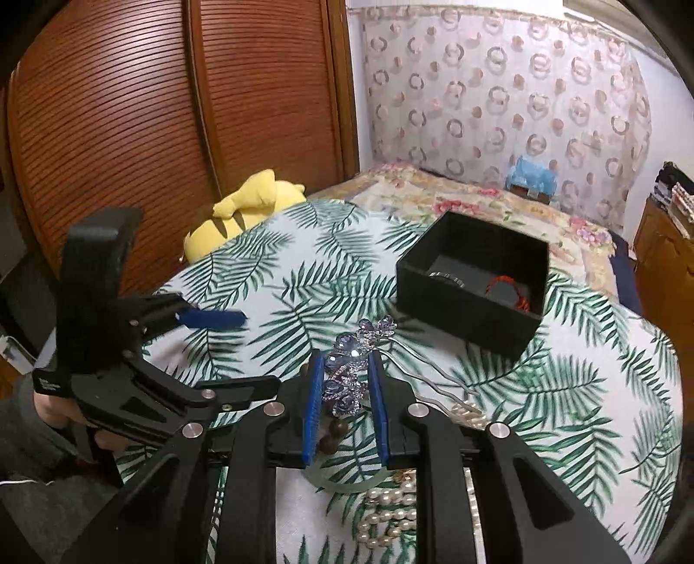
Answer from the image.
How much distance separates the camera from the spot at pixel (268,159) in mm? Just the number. 982
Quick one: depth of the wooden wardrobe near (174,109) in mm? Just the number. 599
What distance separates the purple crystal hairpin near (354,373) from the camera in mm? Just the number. 116
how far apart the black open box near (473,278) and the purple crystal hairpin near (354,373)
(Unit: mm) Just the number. 218
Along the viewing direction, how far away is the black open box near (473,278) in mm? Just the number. 275
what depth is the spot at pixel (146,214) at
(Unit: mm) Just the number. 689
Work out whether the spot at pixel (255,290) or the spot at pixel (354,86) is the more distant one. spot at pixel (354,86)
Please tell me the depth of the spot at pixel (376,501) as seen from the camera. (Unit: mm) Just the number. 128
